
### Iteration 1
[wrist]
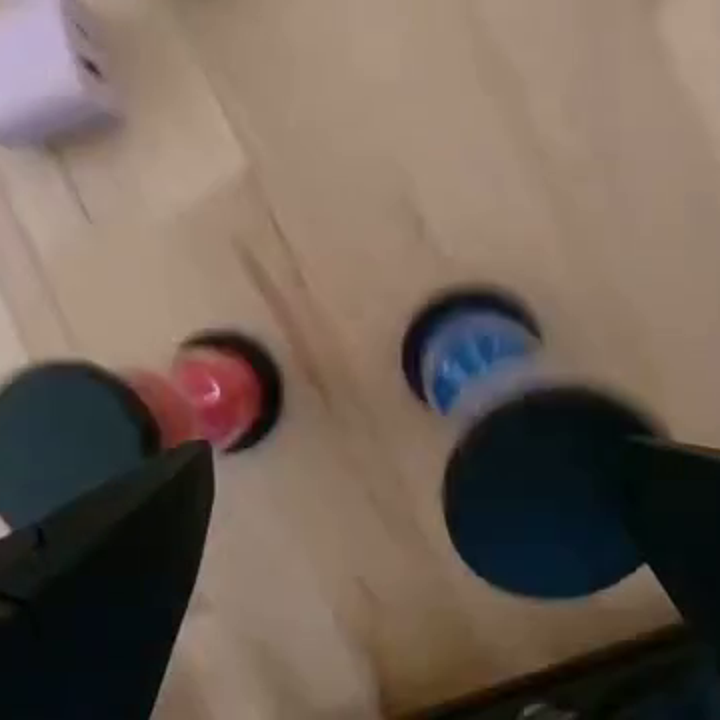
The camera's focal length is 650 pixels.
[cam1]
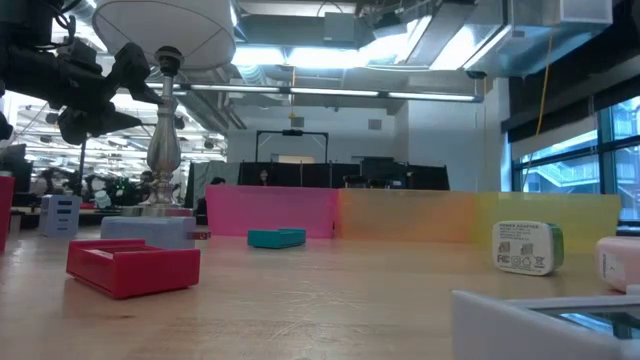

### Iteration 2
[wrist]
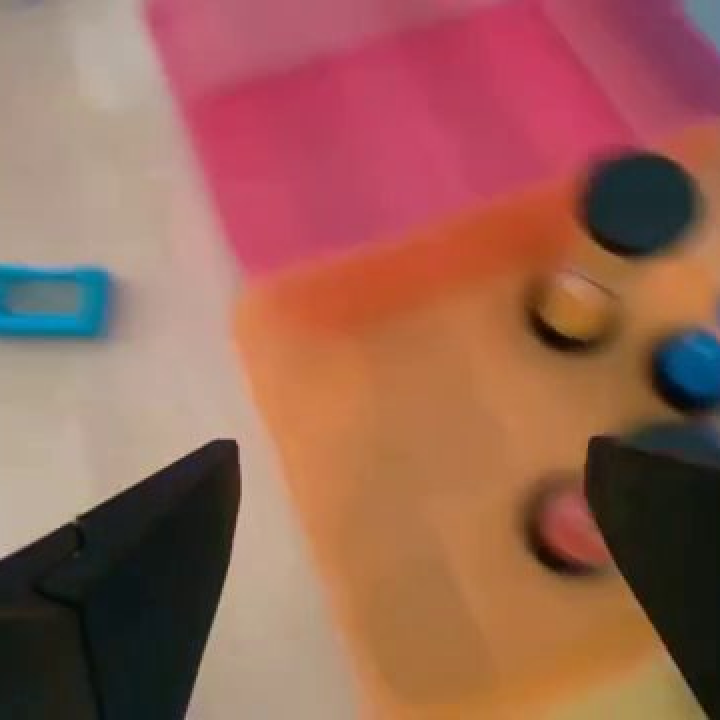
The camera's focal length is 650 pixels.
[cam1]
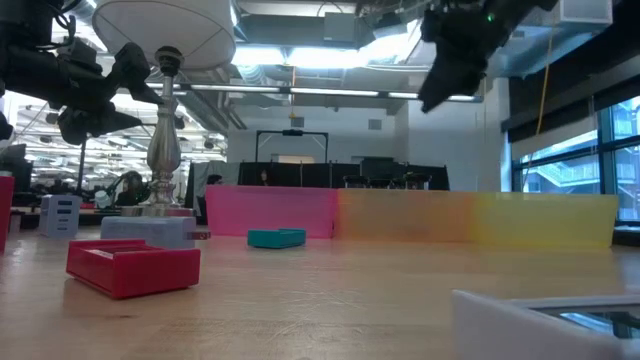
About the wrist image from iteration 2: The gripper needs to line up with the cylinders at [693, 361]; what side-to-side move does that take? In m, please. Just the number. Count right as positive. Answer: 0.141
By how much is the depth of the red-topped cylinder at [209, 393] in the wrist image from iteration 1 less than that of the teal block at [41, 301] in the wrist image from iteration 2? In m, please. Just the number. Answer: 0.129
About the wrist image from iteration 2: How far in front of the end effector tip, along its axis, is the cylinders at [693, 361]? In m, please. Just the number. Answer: 0.182
